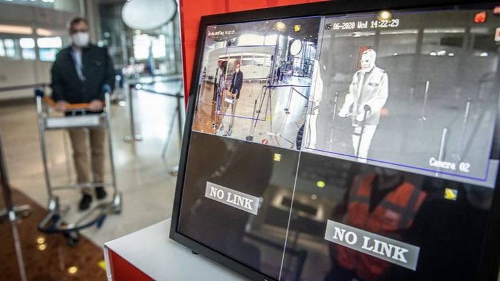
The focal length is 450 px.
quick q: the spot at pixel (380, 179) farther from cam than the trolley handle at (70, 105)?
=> no
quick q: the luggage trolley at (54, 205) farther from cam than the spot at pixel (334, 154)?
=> yes
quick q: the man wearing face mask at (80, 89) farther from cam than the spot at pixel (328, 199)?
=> yes
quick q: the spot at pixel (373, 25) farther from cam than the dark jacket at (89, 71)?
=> no
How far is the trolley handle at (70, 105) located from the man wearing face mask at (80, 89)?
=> 12.3 in
